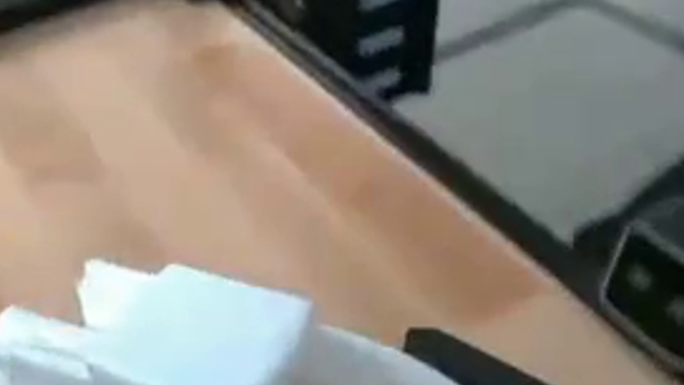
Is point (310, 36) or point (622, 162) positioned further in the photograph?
point (622, 162)

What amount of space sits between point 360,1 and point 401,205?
0.365m

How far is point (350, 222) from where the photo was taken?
41.5 cm

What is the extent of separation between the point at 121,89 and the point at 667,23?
6.746 feet

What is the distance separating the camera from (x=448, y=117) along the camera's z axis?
77.36 inches

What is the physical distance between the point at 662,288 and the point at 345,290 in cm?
12.6

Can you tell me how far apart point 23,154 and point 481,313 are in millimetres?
271

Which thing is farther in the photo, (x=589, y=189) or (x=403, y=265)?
(x=589, y=189)

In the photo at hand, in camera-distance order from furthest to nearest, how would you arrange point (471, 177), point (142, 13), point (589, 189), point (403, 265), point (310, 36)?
point (589, 189) > point (310, 36) > point (142, 13) > point (471, 177) > point (403, 265)

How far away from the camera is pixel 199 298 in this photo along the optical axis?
0.247 feet

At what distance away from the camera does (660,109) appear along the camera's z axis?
198.9cm

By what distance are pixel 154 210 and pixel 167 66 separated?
0.148 metres

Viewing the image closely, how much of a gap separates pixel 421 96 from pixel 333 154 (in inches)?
15.50

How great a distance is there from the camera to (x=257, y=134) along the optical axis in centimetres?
47.4

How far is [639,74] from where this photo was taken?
6.903 ft

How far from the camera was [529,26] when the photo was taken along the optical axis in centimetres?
230.2

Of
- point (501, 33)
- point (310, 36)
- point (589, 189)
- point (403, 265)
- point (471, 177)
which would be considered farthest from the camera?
point (501, 33)

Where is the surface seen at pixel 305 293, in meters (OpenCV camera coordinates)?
(-0.018, 0.046, 0.376)

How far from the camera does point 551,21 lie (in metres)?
2.311

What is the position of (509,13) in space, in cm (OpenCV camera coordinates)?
(43.6, -48.1, 235.5)

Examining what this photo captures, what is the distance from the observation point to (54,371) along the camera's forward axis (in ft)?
0.225

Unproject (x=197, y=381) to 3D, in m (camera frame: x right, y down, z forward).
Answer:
(-0.012, 0.016, 0.066)

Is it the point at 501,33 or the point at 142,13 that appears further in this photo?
the point at 501,33
